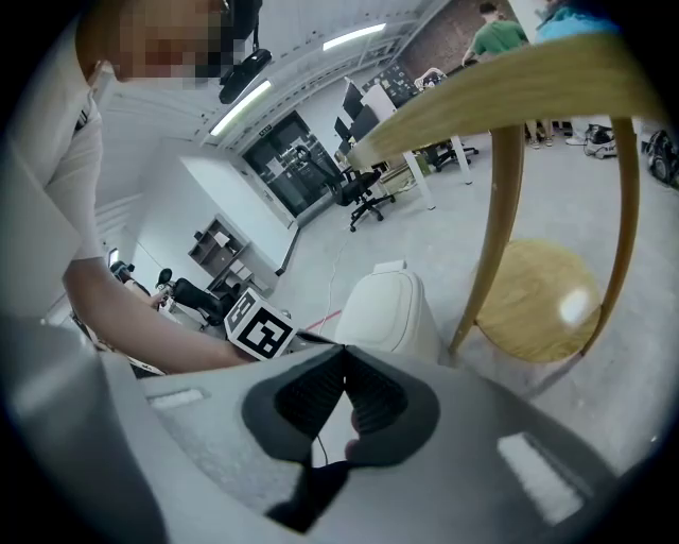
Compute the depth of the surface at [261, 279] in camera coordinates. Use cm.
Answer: Depth: 202.2 cm.
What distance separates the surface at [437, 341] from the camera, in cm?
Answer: I'd estimate 49.4 cm.
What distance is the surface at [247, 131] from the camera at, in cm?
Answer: Around 264.5 cm.
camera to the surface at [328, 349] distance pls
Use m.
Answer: Looks like 0.097 m.
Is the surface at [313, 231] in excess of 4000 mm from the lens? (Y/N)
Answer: N.
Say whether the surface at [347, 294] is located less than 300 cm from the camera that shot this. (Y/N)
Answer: Y.
